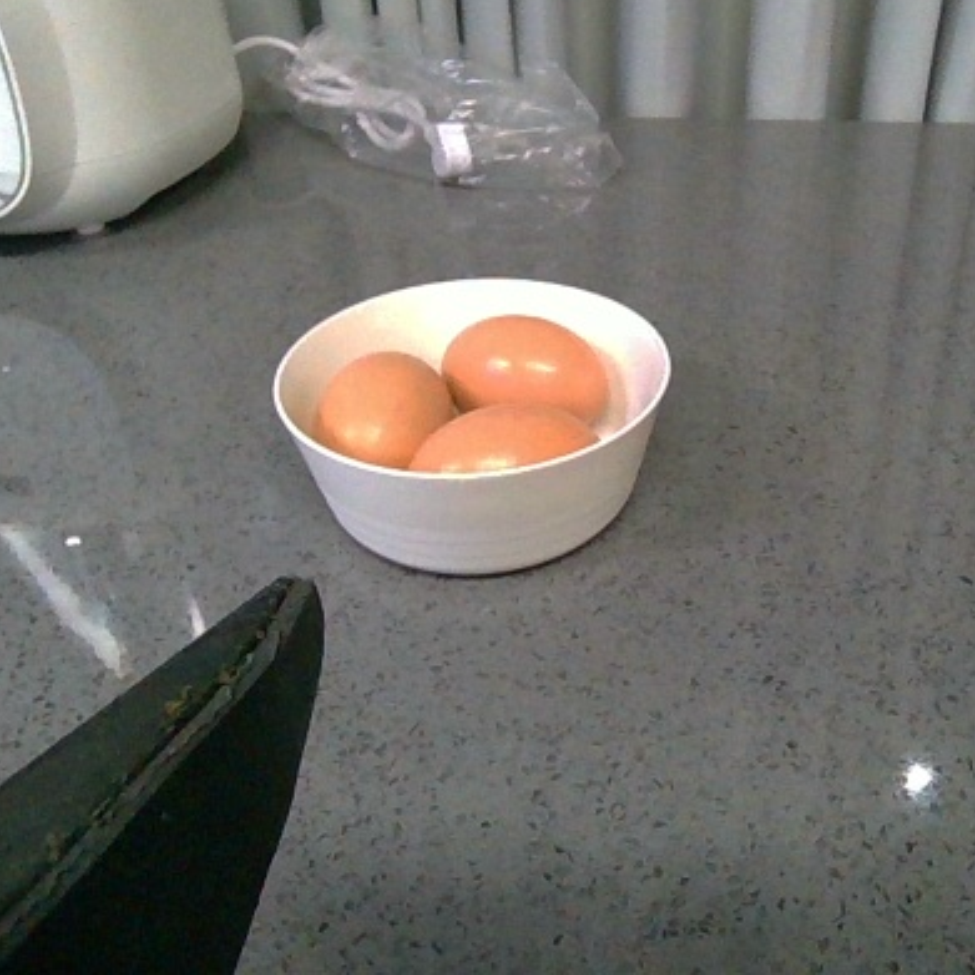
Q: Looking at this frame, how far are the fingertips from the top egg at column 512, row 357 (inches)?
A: The gap from the gripper tips to the top egg at column 512, row 357 is around 9.2 inches.
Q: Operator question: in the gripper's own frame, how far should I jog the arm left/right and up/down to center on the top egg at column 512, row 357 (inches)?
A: The alignment correction needed for the top egg at column 512, row 357 in the end effector's frame is 1.8 inches to the left and 3.4 inches down.
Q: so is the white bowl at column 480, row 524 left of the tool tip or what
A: yes
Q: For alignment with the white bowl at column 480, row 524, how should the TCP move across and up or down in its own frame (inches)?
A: The sideways and vertical offset from the gripper's axis to the white bowl at column 480, row 524 is 1.9 inches to the left and 3.8 inches down.
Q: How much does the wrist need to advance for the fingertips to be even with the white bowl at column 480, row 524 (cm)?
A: The fingertips would come level with the white bowl at column 480, row 524 after a forward move of 13.9 centimeters.
